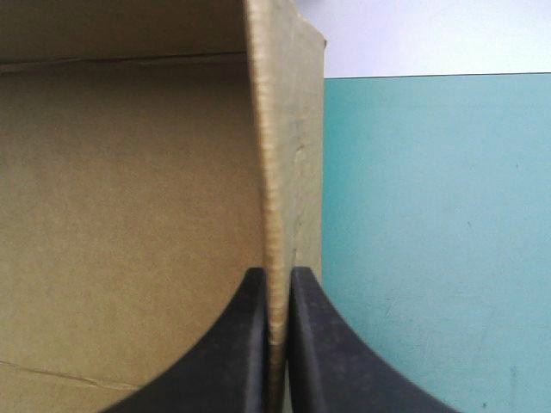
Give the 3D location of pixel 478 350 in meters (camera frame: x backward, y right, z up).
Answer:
(-0.387, 0.183, -0.148)

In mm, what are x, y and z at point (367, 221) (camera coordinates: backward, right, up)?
(-482, 105, -40)

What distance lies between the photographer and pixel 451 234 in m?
0.45

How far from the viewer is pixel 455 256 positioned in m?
0.43

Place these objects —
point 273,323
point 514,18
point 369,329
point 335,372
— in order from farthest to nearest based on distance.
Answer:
point 514,18, point 369,329, point 273,323, point 335,372

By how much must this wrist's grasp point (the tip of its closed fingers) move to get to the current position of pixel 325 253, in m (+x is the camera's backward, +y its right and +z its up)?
(-0.355, 0.055, -0.043)

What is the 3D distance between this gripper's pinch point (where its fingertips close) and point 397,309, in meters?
0.34

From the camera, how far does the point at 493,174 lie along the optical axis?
1.530 ft

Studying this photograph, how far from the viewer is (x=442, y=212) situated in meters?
0.46

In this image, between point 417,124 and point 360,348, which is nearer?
point 360,348

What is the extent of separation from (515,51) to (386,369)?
1.931ft

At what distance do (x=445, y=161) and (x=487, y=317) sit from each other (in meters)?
0.18

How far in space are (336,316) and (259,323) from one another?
0.02 meters

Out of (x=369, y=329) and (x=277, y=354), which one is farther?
(x=369, y=329)

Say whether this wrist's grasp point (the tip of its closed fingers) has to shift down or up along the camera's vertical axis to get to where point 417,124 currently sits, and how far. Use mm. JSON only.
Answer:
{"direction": "up", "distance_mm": 109}

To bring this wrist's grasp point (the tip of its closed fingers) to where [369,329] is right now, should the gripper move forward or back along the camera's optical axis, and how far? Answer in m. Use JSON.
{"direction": "forward", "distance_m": 0.301}

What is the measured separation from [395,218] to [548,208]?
0.484ft

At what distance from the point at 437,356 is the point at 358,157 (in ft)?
0.79

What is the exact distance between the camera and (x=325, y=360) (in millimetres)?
75

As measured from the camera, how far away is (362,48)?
24.65 inches

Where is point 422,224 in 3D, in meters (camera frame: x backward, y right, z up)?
(-0.461, 0.160, -0.041)

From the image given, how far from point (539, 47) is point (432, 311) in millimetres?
366

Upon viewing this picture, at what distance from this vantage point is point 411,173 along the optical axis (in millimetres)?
496

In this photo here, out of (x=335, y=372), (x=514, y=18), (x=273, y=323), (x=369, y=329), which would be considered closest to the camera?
(x=335, y=372)

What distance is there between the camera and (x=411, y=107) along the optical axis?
0.54 metres

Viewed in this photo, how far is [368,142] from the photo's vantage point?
21.12 inches
